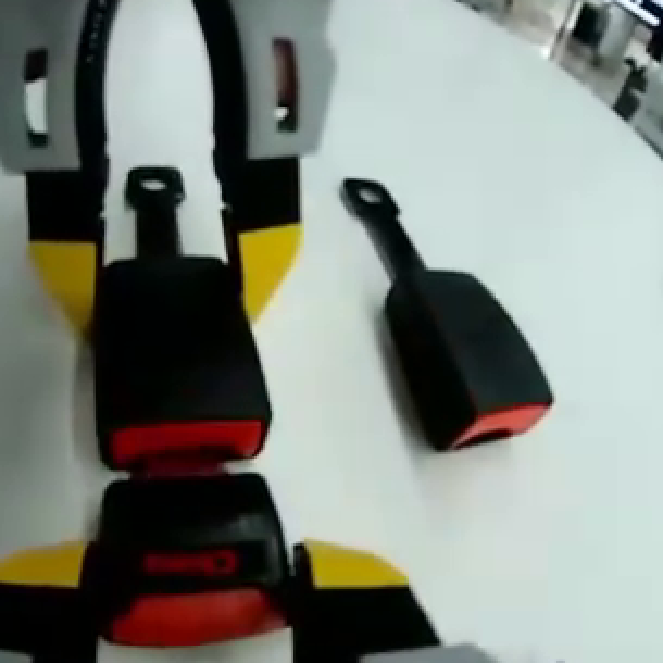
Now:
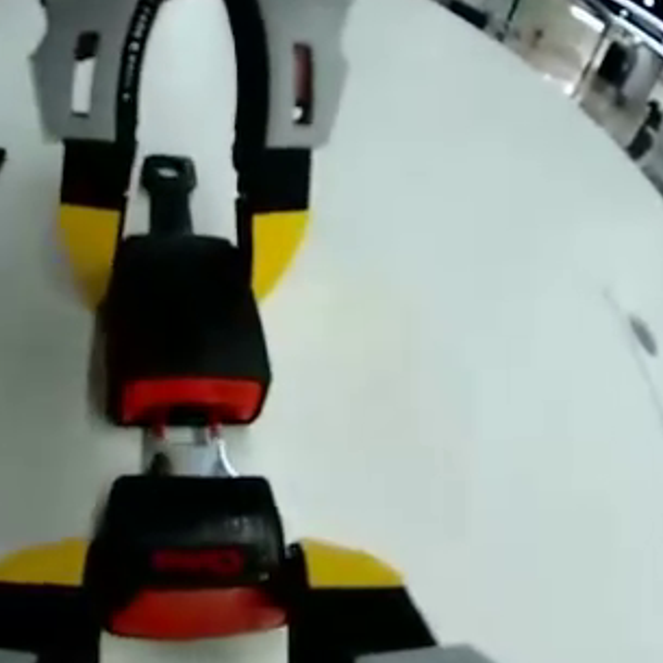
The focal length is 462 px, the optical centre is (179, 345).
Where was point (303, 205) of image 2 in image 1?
moved
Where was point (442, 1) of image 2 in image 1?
out of view
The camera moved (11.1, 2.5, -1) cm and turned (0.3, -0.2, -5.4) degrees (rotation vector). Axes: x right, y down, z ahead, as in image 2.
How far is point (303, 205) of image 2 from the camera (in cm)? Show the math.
Same point in image 1: it moved, so can't triangulate
Depth ≈ 14.3 cm
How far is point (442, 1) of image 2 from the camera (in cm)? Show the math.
Same point in image 1: out of view, so can't triangulate
Depth ≈ 299.1 cm
